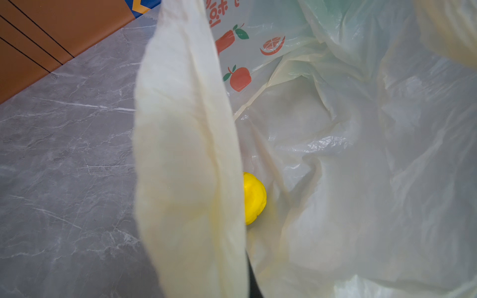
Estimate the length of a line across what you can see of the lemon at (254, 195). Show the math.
True span ~ 5.6 cm
Edges: (254, 176), (256, 218)
Apparent span = sqrt((256 - 254)**2 + (218 - 176)**2) = 42 px
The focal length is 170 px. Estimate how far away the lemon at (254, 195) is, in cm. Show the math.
Depth = focal length * true span / apparent span = 170 * 5.6 / 42 = 22.7 cm
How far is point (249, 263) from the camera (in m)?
0.066
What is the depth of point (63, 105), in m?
0.390
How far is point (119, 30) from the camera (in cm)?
45.8
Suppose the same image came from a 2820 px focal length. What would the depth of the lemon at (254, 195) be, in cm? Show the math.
Depth = focal length * true span / apparent span = 2820 * 5.6 / 42 = 376.0 cm
